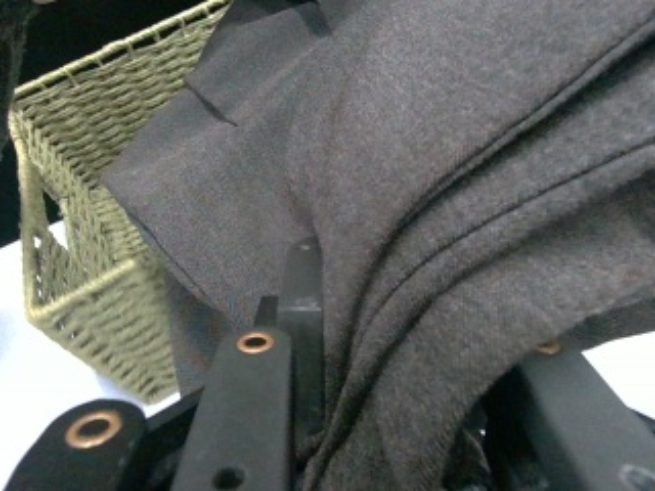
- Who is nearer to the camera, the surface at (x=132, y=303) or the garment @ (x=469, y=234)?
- The garment @ (x=469, y=234)
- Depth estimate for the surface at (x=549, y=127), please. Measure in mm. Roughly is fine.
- 65mm
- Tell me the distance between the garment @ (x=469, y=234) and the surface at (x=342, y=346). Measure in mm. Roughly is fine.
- 32mm
